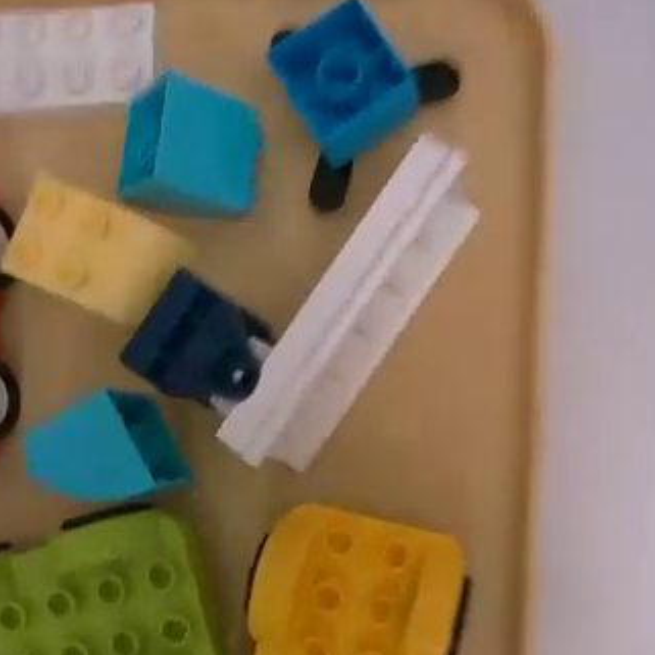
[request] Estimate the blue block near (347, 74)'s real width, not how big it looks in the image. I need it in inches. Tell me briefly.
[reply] 1.3 inches or so.
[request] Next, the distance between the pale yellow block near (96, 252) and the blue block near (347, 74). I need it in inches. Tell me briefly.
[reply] I'd say 3.5 inches.
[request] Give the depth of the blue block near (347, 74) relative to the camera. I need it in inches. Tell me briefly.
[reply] Approximately 8.9 inches.
